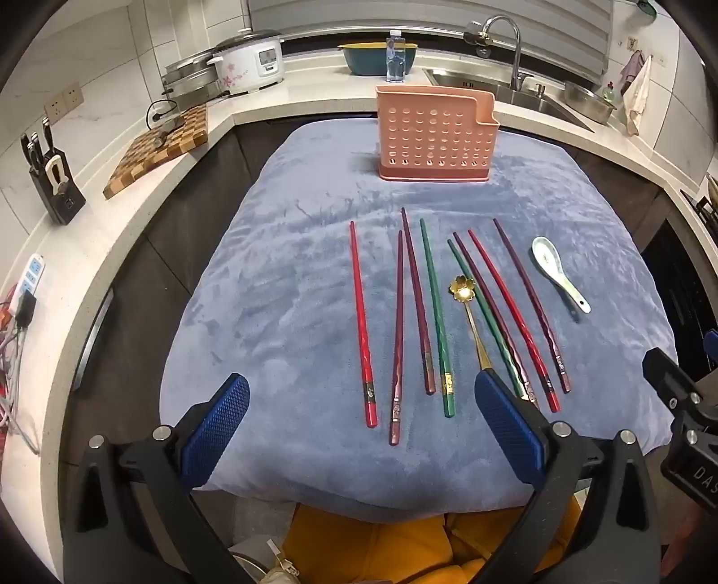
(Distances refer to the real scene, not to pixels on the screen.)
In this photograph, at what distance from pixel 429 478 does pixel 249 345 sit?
0.207 meters

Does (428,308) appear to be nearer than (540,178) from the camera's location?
Yes

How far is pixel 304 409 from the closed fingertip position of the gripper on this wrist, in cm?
12.3

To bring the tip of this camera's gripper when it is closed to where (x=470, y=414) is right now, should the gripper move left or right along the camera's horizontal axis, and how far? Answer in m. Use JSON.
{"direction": "right", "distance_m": 0.097}

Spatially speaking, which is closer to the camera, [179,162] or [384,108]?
[384,108]

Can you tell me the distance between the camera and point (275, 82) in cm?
75.4

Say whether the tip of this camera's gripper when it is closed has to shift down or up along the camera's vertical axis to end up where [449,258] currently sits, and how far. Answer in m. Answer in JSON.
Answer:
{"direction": "up", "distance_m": 0.072}

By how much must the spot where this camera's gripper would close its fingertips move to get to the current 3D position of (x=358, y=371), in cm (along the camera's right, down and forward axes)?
(0.0, 3.6, 11.0)

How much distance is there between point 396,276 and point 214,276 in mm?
222

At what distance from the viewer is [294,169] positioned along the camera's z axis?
1.465ft

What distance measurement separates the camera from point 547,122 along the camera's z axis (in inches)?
20.53

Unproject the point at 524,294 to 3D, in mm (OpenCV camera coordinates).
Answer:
(187, 4, 273)

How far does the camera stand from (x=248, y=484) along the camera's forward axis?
179 mm

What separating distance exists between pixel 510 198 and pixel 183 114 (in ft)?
3.125

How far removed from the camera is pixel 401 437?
203 mm

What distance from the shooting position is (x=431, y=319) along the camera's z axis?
26.6 centimetres

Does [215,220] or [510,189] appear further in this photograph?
[215,220]

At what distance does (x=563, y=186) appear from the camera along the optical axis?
39.1 cm

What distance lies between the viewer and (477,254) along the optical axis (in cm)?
31.0

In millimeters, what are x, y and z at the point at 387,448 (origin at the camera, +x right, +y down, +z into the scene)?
(22, 127, 199)

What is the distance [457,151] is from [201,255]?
0.596 m

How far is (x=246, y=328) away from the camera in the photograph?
0.266m

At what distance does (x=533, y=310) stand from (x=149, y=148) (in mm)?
844

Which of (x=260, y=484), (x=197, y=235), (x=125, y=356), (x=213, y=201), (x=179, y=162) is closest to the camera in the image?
(x=260, y=484)

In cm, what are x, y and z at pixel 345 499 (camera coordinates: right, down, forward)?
(-1.1, 16.4, 17.3)

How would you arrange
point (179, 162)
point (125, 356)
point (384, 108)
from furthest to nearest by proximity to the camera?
point (179, 162) → point (125, 356) → point (384, 108)

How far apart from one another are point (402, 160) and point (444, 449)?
0.380 metres
